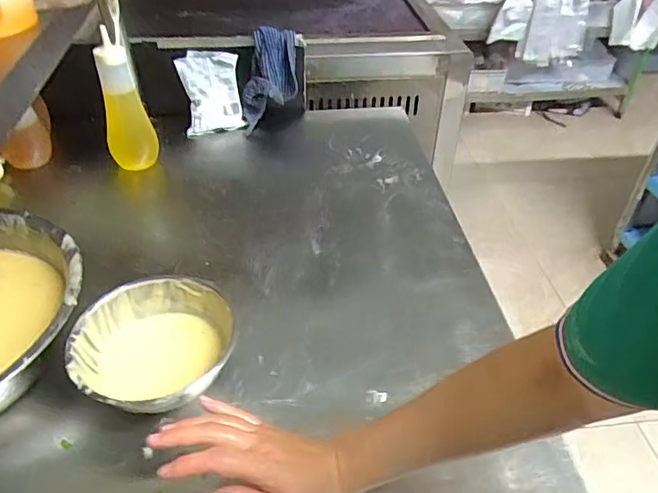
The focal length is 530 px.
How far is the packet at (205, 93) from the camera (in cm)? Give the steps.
Edge pixels: (203, 50), (215, 133)
Actual size ~ 15.4 cm
Size in the image = sqrt((215 - 203)**2 + (133 - 50)**2) = 84 px
Distance = focal length * actual size / size in the image = 530 * 15.4 / 84 = 97.2 cm
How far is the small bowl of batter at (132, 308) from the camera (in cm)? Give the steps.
Edge pixels: (65, 344), (234, 344)
Actual size ~ 18.0 cm
Size in the image = 234 - 65 = 169 px
Distance = focal length * actual size / size in the image = 530 * 18.0 / 169 = 56.4 cm
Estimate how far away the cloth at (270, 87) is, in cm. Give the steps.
Edge pixels: (268, 26), (248, 135)
Actual size ~ 20.8 cm
Size in the image = sqrt((268 - 248)**2 + (135 - 26)**2) = 111 px
Distance = focal length * actual size / size in the image = 530 * 20.8 / 111 = 99.3 cm
